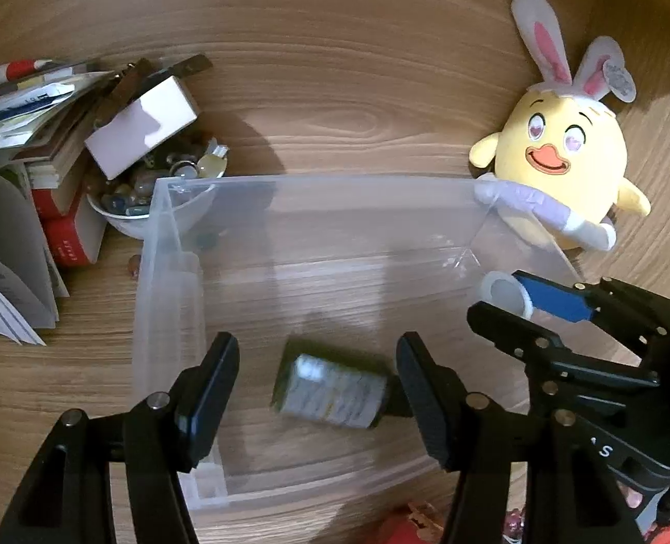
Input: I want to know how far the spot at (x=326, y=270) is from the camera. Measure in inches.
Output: around 9.1 inches
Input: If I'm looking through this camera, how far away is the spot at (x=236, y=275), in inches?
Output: around 8.4 inches
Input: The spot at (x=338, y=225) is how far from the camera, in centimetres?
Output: around 21.3 centimetres
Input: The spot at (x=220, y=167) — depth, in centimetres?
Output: around 20.3 centimetres
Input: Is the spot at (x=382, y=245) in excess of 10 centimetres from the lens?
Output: yes
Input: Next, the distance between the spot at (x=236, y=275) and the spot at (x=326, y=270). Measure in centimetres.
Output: around 6.5 centimetres
